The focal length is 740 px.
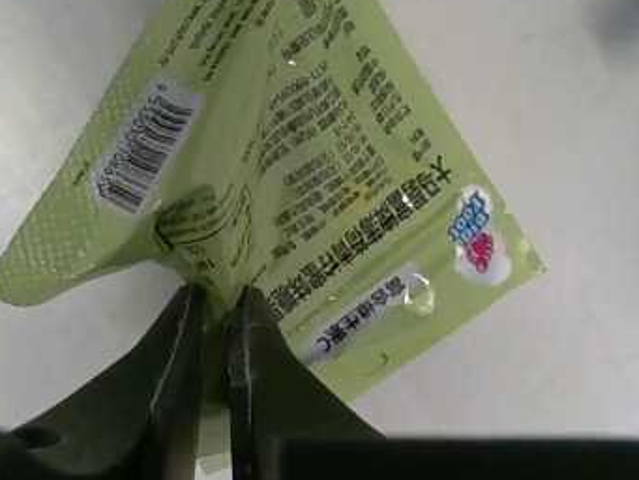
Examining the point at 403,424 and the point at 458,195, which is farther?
the point at 403,424

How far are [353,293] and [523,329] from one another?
0.05m

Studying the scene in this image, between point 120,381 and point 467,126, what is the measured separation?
0.10m

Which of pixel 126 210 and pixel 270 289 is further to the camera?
pixel 270 289

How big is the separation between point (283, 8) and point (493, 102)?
53mm

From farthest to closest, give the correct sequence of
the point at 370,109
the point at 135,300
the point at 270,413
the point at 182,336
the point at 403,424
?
1. the point at 403,424
2. the point at 135,300
3. the point at 370,109
4. the point at 182,336
5. the point at 270,413

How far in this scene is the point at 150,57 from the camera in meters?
0.12

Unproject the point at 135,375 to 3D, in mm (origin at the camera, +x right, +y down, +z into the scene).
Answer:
(-24, 18, 96)

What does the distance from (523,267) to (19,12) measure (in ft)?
0.38

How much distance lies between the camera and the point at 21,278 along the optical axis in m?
0.12

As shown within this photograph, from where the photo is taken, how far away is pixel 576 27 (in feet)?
0.51

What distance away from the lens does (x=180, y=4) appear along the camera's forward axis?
11.9cm

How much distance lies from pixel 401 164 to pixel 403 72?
0.02 m

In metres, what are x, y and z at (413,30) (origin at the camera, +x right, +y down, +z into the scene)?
(0.019, -0.042, 0.149)

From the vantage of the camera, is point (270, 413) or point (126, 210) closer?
point (270, 413)

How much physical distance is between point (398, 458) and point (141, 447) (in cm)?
5.3

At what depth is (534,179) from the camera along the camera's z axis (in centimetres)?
16.4

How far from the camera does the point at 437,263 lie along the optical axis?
14.9 centimetres

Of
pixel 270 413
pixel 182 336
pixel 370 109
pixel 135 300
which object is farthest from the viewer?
pixel 135 300

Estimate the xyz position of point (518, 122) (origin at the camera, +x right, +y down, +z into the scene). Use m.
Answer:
(0.042, -0.025, 0.159)

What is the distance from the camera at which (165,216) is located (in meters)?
0.12

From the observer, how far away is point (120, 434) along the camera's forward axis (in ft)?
0.25

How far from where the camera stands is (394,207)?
0.14m
